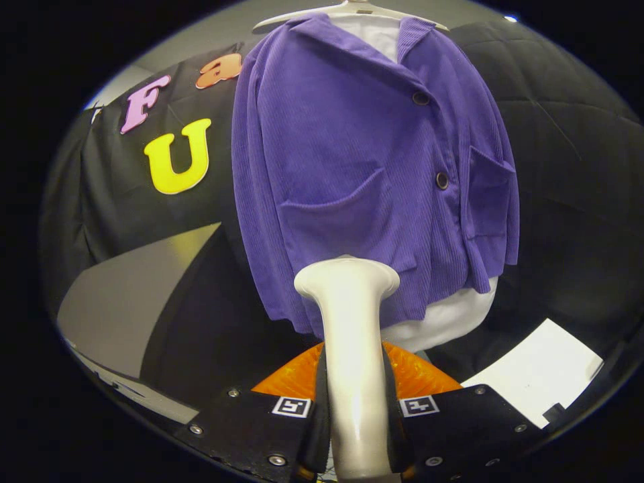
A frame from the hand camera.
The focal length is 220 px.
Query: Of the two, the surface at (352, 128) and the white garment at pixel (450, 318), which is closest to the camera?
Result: the surface at (352, 128)
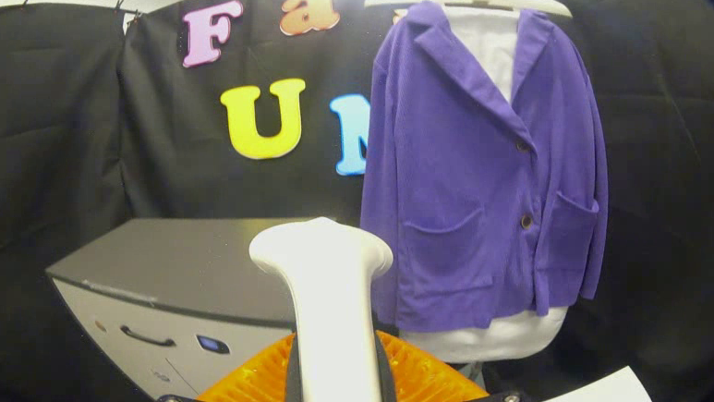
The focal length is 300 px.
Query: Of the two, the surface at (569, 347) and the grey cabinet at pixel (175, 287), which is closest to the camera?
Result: the grey cabinet at pixel (175, 287)
